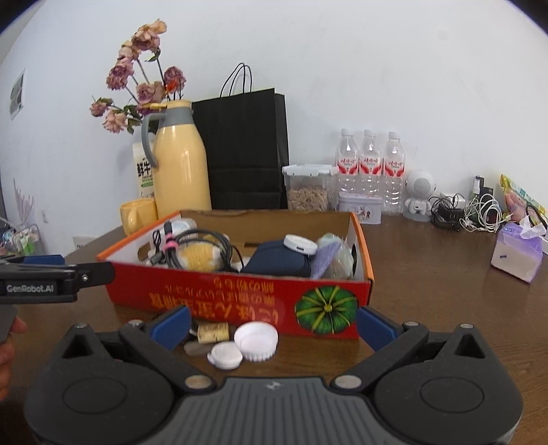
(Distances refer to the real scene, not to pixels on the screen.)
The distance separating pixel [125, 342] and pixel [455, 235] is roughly 0.638 m.
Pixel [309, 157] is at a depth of 0.684 m.
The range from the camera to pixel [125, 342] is 0.072 m.
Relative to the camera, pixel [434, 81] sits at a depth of 0.493 m.
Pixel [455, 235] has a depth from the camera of 0.492 m.
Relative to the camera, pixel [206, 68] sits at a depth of 0.641 m.
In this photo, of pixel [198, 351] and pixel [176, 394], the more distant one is pixel [198, 351].
